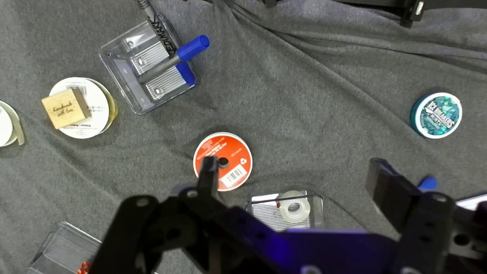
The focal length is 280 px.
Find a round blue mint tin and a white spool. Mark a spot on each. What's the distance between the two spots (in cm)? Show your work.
Round blue mint tin: at (436, 111), depth ≈ 48.0 cm
White spool: at (296, 216), depth ≈ 50.9 cm
Offset in the image plane ≈ 30.1 cm
Depth offset = 50.9 - 48.0 = 2.9 cm
Distance = √(offset in the image plane² + depth offset²) = √(30.1² + 2.9²) = 30.2 cm
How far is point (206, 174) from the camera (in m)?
0.14
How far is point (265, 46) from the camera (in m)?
0.47
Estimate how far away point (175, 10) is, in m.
0.46
